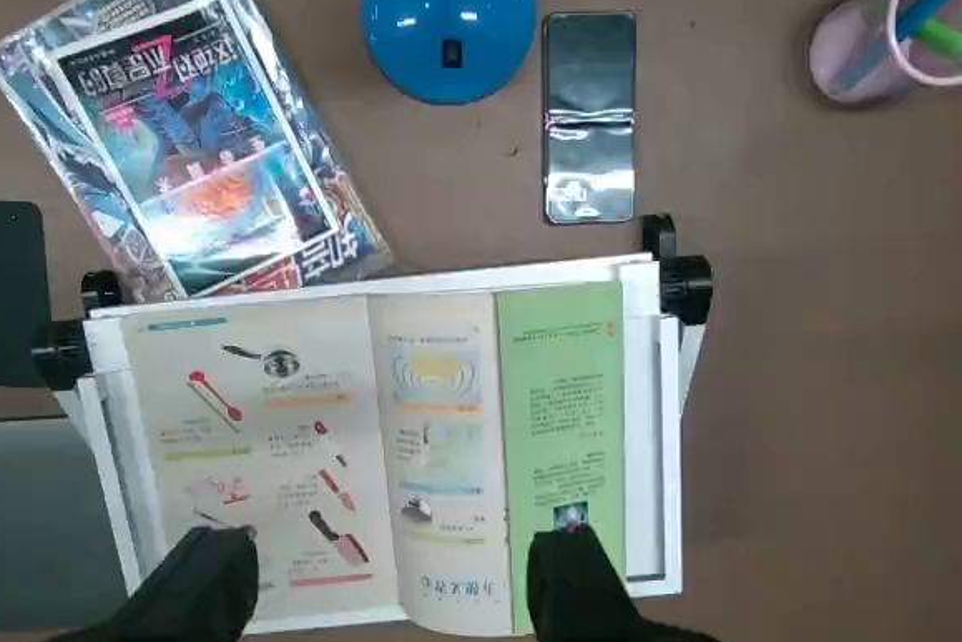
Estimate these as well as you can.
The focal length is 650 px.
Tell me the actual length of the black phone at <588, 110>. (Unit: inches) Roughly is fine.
It's 7 inches long.
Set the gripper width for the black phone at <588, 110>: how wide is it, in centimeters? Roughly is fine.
Just about 8 centimeters.
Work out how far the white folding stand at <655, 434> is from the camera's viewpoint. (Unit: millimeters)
466 millimeters from the camera.
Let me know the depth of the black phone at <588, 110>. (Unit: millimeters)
528 millimeters, roughly.
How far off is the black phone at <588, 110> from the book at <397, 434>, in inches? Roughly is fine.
12 inches
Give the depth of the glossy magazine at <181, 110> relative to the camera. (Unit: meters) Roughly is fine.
About 0.50 meters from the camera.
